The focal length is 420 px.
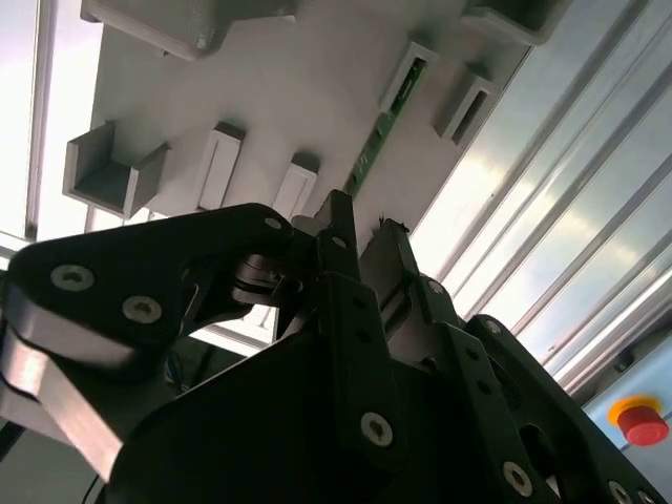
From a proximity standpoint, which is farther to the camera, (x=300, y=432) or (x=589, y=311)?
(x=589, y=311)

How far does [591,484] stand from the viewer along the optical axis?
0.08 meters

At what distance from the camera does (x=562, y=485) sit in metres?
0.09

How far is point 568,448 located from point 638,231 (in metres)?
0.24

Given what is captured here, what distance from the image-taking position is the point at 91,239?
0.08 metres

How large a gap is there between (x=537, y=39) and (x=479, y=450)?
0.585 ft

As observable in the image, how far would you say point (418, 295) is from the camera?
0.389 ft

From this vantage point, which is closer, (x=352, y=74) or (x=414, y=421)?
(x=414, y=421)

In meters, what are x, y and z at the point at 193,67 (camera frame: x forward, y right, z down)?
(0.225, -0.077, -0.098)

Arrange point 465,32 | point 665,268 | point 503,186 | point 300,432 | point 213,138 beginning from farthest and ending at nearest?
point 665,268 > point 503,186 > point 213,138 > point 465,32 > point 300,432

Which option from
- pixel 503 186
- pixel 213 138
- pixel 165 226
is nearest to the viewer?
pixel 165 226

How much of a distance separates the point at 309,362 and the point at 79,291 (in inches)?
1.68

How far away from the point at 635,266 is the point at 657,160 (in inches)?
3.05

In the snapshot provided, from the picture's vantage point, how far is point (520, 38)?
180 mm

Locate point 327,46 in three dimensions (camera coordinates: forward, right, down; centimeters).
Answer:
(21.7, -0.4, -10.6)

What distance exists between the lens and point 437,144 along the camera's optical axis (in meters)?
0.24

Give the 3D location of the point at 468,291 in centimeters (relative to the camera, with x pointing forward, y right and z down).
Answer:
(30.4, 9.8, 3.1)

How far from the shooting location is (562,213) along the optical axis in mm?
267

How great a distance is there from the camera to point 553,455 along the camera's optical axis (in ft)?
0.30

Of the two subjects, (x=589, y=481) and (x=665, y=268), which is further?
(x=665, y=268)

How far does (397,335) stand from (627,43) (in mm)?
212

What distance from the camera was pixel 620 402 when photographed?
30.7 cm
